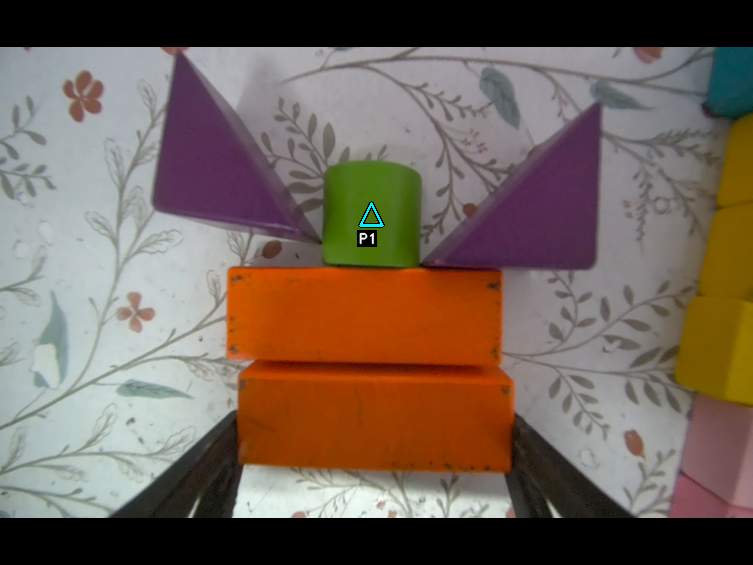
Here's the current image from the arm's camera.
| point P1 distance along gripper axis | 19 mm. |
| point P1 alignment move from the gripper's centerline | Left 1 mm and up 68 mm. |
